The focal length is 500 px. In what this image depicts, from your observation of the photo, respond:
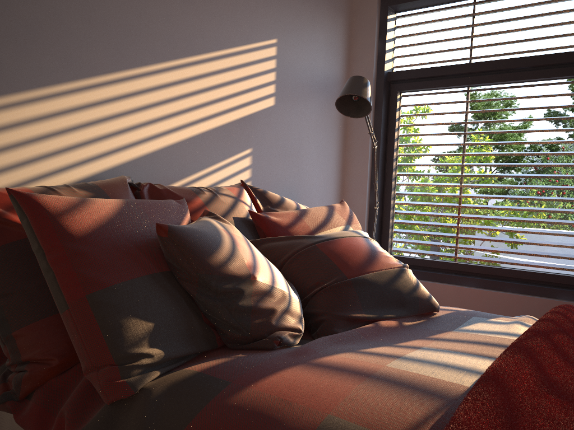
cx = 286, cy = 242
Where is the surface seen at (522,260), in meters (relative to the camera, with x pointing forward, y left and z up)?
(3.16, -1.50, -0.12)

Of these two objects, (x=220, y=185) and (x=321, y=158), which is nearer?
(x=220, y=185)

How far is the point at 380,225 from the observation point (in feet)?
12.0

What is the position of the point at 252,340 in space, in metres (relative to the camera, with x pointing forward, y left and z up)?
(1.48, 0.10, -0.29)

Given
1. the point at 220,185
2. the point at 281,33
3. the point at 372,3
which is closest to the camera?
the point at 220,185

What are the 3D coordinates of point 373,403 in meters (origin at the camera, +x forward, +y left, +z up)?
(1.08, -0.19, -0.35)

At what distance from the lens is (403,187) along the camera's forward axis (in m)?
3.59

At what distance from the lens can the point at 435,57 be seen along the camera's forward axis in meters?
3.40

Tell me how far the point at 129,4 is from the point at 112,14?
104mm

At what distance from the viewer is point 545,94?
303 centimetres

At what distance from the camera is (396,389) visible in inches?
44.9

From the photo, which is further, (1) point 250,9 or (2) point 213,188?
(1) point 250,9

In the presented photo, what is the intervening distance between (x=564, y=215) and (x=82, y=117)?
2.73m

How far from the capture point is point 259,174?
9.39 feet

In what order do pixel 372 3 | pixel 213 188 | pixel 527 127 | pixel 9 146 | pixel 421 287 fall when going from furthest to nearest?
1. pixel 372 3
2. pixel 527 127
3. pixel 213 188
4. pixel 421 287
5. pixel 9 146

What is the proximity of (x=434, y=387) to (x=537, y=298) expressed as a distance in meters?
2.15

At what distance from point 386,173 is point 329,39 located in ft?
3.31

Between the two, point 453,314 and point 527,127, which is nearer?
point 453,314

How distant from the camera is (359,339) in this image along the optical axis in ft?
5.25

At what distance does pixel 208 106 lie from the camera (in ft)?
8.15

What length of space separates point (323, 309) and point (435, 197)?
2.01 meters

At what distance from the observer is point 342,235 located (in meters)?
2.07

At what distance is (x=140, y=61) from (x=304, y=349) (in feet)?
4.83
